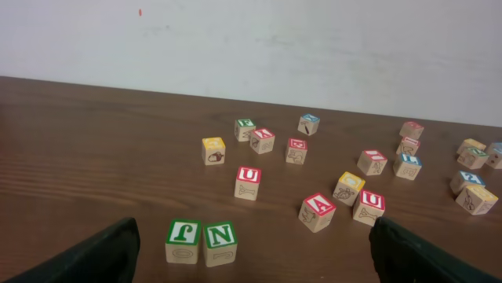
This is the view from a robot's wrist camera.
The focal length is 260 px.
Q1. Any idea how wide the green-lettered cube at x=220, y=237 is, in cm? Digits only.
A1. 3.2

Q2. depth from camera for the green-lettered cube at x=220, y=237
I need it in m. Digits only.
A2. 0.250

